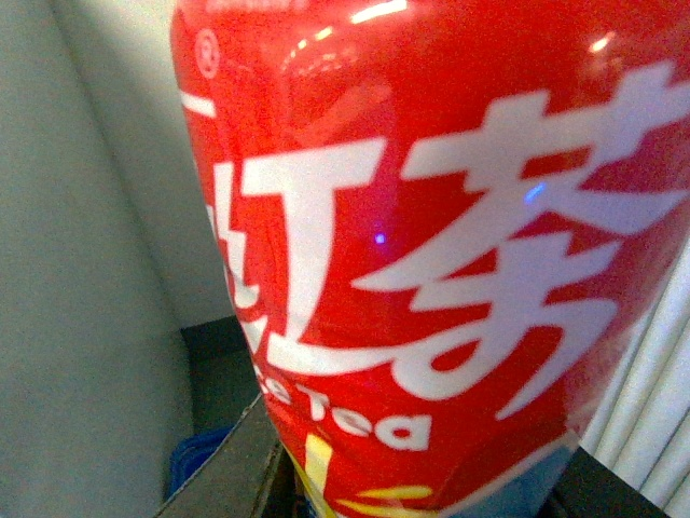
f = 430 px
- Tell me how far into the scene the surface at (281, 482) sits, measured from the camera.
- 7.0 cm
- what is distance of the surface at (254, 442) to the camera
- 7.0 cm
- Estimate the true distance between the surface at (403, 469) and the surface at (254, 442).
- 2.4 cm
